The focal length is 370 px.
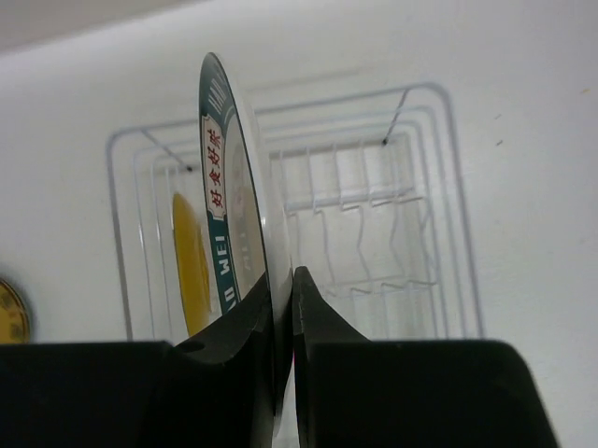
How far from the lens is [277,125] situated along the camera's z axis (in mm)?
430

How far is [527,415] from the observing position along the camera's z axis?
0.097 ft

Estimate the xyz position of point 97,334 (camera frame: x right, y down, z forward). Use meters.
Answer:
(-0.244, 0.130, 0.440)

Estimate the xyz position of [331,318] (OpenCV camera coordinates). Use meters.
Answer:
(0.007, 0.023, 0.090)

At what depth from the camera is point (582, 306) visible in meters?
0.403

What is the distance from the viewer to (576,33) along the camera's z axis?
0.410 meters

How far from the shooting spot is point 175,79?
1.441 feet

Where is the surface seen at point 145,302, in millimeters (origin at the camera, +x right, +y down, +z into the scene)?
(-185, 91, 437)

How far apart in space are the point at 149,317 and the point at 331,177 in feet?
0.889

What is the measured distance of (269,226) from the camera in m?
0.120

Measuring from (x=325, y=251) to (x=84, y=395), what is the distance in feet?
1.298

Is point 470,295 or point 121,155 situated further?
point 121,155

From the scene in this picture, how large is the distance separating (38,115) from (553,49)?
0.612m

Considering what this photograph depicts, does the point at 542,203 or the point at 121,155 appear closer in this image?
the point at 542,203

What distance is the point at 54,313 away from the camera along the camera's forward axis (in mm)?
444

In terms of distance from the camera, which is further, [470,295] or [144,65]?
[144,65]

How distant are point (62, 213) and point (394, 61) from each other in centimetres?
43.6

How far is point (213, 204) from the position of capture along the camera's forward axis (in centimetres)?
22.3

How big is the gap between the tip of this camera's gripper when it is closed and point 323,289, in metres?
0.280

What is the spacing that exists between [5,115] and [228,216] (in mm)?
421

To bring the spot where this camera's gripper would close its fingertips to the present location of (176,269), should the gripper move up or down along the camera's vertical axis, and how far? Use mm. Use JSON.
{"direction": "down", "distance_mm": 31}

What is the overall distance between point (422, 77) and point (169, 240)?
0.349 meters

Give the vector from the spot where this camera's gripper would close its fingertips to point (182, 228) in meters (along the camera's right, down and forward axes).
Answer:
(-0.093, -0.018, 0.157)

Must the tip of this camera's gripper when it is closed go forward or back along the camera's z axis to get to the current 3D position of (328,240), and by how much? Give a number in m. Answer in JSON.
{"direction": "forward", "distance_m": 0.274}

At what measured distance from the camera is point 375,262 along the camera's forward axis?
419 millimetres
